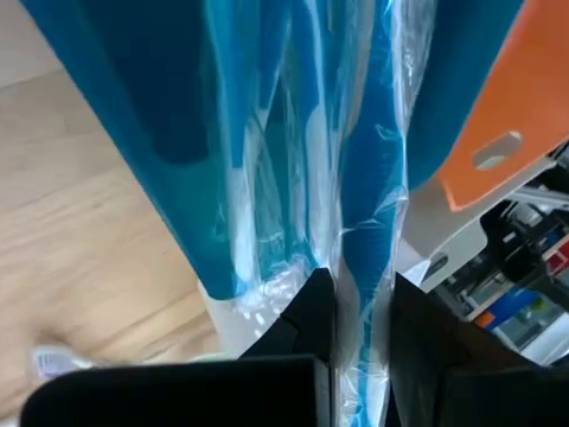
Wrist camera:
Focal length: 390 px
Looking at the spot at pixel (91, 199) and the wrapped toothbrush seen at (355, 298), the one further back is the spot at pixel (91, 199).
The estimated depth of the spot at pixel (98, 322) from the camera is 258 millimeters.
The distance of the wrapped toothbrush seen at (355, 298) from the spot at pixel (76, 116) is about 115 millimeters.
From where the picture was taken, the spot at pixel (56, 365) is about 271 millimeters away.
Of the spot at pixel (350, 195) and the spot at pixel (76, 116), the one nearer the lens is the spot at pixel (350, 195).
The distance from the camera to the spot at pixel (346, 237) is 83 millimeters.
